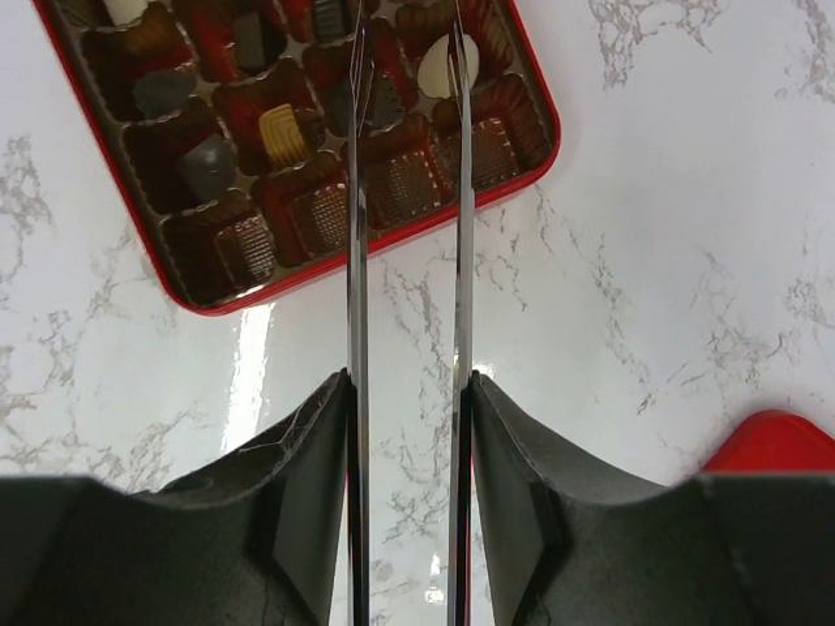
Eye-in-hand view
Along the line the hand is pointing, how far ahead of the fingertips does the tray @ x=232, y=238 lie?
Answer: The tray @ x=232, y=238: 12.4 centimetres.
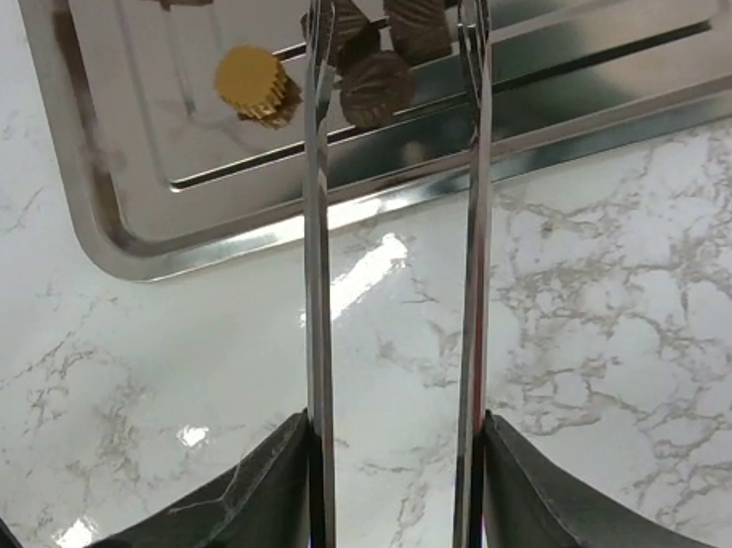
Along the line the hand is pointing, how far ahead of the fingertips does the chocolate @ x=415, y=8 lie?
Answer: The chocolate @ x=415, y=8: 20.1 centimetres.
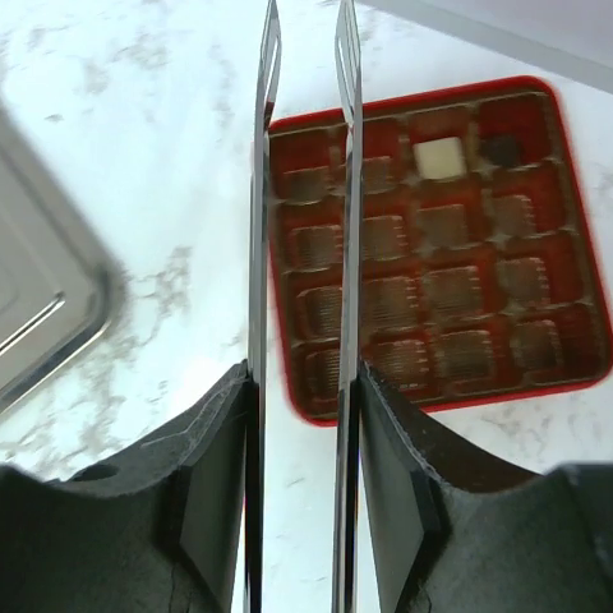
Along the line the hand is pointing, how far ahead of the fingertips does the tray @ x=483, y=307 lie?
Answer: The tray @ x=483, y=307: 12.8 centimetres.
